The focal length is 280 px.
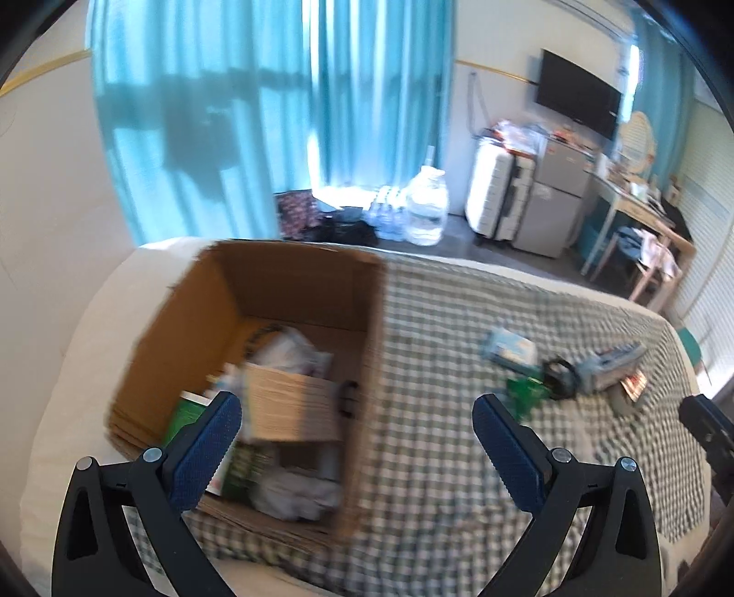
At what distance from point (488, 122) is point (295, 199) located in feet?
4.481

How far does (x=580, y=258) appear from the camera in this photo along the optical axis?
64.41 inches

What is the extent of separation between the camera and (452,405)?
0.336m

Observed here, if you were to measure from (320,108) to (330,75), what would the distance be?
0.258m

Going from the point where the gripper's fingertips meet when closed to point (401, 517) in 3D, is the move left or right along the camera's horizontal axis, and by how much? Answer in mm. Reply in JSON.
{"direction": "right", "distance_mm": 49}

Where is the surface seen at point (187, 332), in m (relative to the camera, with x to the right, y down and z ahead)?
(-0.197, 0.021, 0.289)

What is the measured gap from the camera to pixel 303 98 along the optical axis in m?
1.382

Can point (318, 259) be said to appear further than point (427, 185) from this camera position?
No

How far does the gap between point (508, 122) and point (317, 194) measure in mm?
1434

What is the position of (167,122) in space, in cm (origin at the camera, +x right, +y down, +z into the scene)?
(-54.4, -55.2, 53.3)

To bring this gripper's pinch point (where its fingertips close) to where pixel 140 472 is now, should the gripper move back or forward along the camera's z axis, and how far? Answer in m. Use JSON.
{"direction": "back", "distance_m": 0.080}

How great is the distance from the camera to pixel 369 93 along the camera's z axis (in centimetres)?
146.2

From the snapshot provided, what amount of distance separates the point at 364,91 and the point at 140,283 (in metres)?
1.806

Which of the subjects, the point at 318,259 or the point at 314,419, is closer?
the point at 314,419

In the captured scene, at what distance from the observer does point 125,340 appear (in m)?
0.373

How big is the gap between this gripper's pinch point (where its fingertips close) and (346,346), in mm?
255

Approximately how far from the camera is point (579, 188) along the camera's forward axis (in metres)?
1.200

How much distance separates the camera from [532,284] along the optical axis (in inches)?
17.86

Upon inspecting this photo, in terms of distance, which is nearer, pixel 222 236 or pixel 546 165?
pixel 222 236

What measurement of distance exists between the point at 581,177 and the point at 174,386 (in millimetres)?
2014

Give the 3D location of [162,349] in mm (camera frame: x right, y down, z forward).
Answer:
(-206, 37, 248)

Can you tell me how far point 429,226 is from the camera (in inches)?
59.82

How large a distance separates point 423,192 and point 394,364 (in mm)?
1288

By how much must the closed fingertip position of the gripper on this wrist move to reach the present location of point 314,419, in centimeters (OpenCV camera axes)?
(-4.2, 7.0, 13.7)

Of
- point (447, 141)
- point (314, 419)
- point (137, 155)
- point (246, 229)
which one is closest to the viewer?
point (314, 419)

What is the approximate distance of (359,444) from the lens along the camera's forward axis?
0.172 meters

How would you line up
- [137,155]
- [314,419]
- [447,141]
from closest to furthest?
[314,419]
[137,155]
[447,141]
